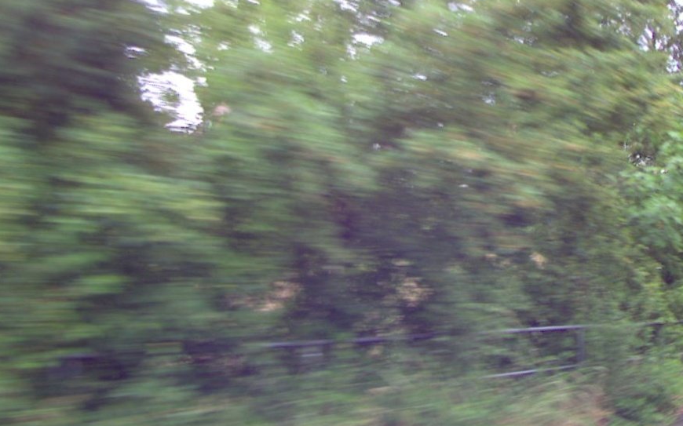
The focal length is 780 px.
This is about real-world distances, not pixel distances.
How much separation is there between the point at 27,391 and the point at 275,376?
5.47 ft

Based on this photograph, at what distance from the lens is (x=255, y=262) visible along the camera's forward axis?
561 cm

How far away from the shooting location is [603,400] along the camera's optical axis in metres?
8.10

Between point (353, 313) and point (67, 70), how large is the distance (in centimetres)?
291

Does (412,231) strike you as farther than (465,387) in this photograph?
Yes

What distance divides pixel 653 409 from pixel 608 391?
579 mm

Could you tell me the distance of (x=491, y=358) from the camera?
7.00 meters

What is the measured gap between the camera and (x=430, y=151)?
5.38 meters

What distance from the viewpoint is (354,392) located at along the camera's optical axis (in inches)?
236

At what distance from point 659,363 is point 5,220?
7.28 metres

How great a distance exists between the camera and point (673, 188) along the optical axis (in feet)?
33.3

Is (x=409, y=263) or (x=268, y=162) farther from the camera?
(x=409, y=263)

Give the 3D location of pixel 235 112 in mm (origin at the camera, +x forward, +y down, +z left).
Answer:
(5152, -618, 673)

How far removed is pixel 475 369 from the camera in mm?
7903

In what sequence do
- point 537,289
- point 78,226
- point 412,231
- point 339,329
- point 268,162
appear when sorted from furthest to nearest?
point 537,289 → point 412,231 → point 339,329 → point 268,162 → point 78,226

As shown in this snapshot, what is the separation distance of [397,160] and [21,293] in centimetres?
271

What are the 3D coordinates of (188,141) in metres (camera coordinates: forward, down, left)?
(6.49, -0.55, 1.23)

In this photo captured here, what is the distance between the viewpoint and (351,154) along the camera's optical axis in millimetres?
6407

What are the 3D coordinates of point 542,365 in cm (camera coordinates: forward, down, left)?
(885, 171, -235)

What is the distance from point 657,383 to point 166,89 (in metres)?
5.53

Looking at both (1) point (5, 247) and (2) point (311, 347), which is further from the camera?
(2) point (311, 347)

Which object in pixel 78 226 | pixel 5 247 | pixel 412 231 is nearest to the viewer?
pixel 5 247

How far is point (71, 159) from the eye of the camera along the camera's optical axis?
5063 mm
